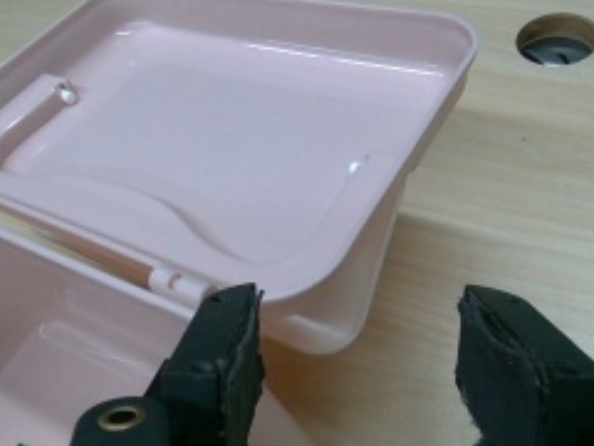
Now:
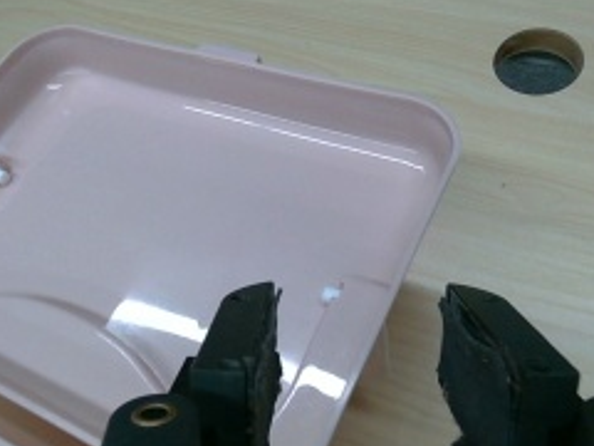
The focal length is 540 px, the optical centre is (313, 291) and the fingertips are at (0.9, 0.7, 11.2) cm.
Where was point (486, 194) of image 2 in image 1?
[507, 147]
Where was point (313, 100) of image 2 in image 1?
[346, 27]
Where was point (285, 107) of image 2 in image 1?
[324, 38]
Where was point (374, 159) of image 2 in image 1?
[400, 79]
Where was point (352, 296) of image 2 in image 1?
[373, 163]
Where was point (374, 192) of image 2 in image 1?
[399, 102]
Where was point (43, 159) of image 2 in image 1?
[107, 89]
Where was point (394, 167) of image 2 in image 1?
[415, 78]
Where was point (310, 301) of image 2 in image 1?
[333, 180]
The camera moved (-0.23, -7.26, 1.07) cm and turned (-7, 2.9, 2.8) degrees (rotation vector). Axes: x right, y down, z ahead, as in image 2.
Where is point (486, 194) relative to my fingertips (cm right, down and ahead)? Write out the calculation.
Same point in image 1: (507, 147)
Lens distortion: small
Corrected for the turn = (507, 147) rotated by (7, -2.9, -2.8) degrees = (475, 68)
Disparity in y = 68 − 194 = -126 px
Pixels from centre = 68 − 291 = -223 px
Depth = (focal length × move down − pixels from centre × move ahead) ÷ disparity = (540 × (-7.26) − (-223) × 1.07) ÷ (-126) = (-3920.4 − (-238.61)) ÷ (-126) = -3681.79 ÷ (-126) = 29.2 cm
Right of the camera = (x − centre x) × depth ÷ focal length = (486 − 313) × 29.2 ÷ 540 = 9.4 cm
Down from the camera = (y − centre y) × depth ÷ focal length = (194 − 291) × 29.2 ÷ 540 = -5.2 cm
From the fingertips = (right, down, depth) − fingertips = (9.4, -5.2, 29.2) − (0.9, 0.7, 11.2) = (8.5, -5.9, 18.0) cm
Would closing now pinch that exact spot? no
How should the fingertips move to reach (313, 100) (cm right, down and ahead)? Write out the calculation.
Same point in image 1: (346, 27)
Lens distortion: small
Corrected for the turn = (346, 27) rotated by (7, -2.9, -2.8) degrees = (304, -61)
Disparity in y = -61 − 100 = -161 px
Pixels from centre = -61 − 291 = -352 px
Depth = (focal length × move down − pixels from centre × move ahead) ÷ disparity = (540 × (-7.26) − (-352) × 1.07) ÷ (-161) = (-3920.4 − (-376.64)) ÷ (-161) = -3543.76 ÷ (-161) = 22.0 cm
Right of the camera = (x − centre x) × depth ÷ focal length = (313 − 313) × 22.0 ÷ 540 = 0.0 cm
Down from the camera = (y − centre y) × depth ÷ focal length = (100 − 291) × 22.0 ÷ 540 = -7.8 cm
From the fingertips = (right, down, depth) − fingertips = (0.0, -7.8, 22.0) − (0.9, 0.7, 11.2) = (-0.9, -8.5, 10.8) cm
Would closing now pinch that exact spot? no
